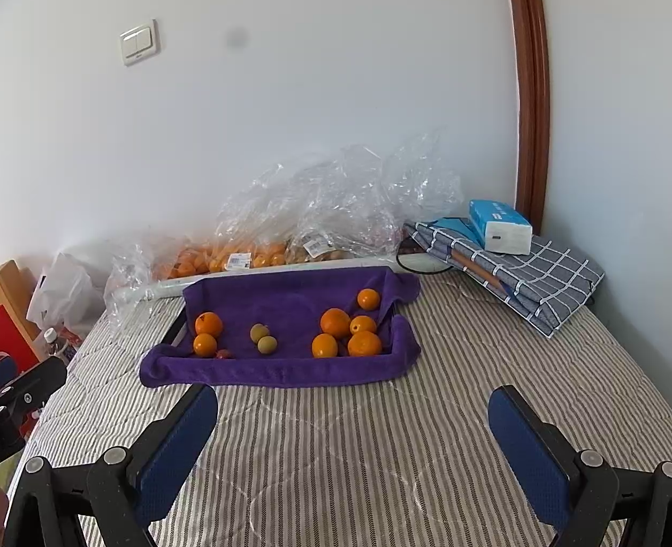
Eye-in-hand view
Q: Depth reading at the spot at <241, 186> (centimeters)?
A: 65.3 cm
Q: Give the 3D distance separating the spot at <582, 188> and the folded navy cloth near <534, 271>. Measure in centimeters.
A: 21.7 cm
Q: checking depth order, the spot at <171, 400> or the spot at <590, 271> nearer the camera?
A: the spot at <171, 400>
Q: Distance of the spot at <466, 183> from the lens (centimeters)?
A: 66.8 cm
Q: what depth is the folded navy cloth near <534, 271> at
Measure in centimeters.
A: 47.6 cm
